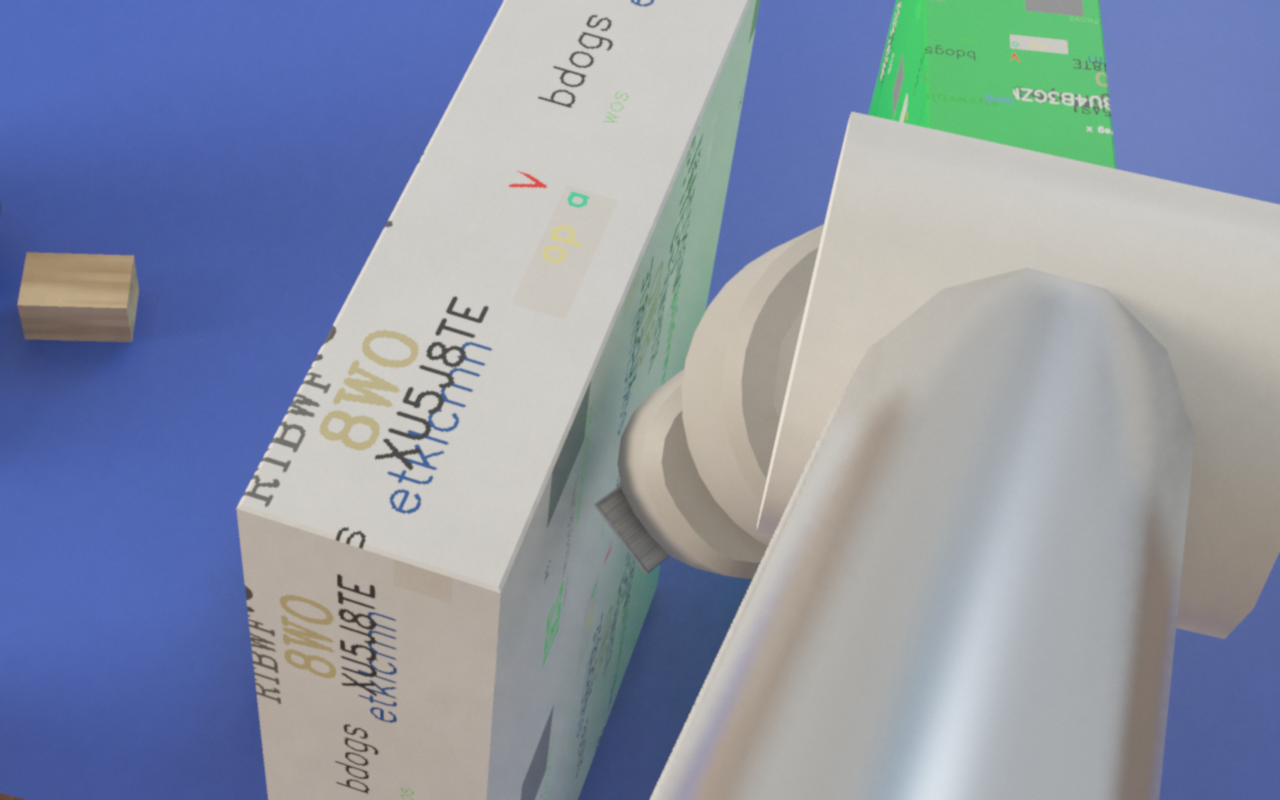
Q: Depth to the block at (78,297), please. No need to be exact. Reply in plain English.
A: Approximately 84 centimetres.
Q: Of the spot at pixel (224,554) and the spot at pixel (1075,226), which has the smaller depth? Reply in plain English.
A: Pretty sure it's the spot at pixel (1075,226).
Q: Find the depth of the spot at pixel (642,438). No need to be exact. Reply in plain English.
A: Close to 45 centimetres.
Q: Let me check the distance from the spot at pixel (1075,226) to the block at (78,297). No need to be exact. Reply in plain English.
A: I'd say 59 centimetres.
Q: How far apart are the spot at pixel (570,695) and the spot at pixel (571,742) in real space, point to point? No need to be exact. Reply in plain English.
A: About 5 centimetres apart.
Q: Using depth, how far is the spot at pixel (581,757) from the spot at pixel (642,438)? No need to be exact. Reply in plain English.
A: Estimated: 29 centimetres.
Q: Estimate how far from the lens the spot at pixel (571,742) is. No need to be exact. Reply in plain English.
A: It's roughly 67 centimetres from the lens.
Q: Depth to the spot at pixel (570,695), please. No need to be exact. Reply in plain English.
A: Roughly 63 centimetres from the viewpoint.
